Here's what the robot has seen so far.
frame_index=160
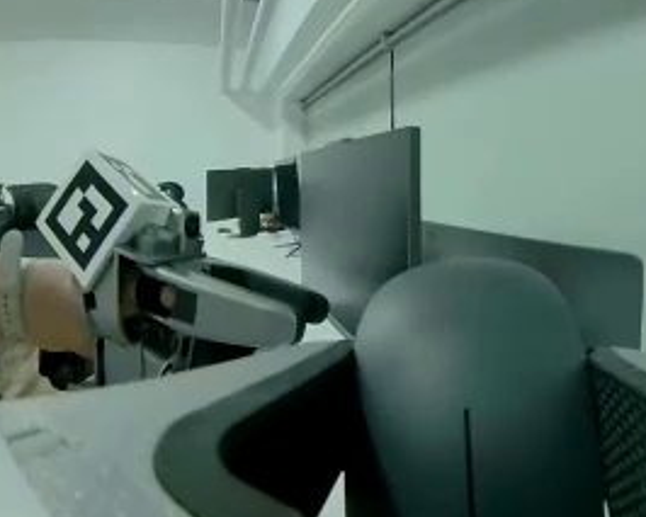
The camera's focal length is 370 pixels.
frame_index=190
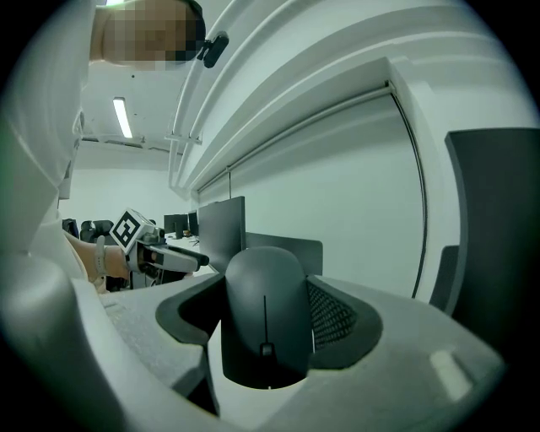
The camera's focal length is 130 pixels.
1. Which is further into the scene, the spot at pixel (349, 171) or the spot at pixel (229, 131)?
The spot at pixel (229, 131).
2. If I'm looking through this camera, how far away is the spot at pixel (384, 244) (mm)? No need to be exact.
505 mm.
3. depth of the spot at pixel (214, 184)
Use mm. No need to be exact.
2148 mm.
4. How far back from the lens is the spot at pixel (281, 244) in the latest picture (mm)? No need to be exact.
645 mm.
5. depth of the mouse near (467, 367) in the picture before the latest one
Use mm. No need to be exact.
83 mm.
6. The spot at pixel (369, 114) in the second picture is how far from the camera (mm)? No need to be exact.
491 mm.
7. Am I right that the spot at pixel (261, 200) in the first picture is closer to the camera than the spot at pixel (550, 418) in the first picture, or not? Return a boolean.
False
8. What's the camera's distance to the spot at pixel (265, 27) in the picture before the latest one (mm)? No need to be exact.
2085 mm.
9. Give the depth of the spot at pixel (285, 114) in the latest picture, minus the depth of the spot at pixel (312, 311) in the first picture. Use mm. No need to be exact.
448 mm.
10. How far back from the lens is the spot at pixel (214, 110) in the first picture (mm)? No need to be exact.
3918 mm.
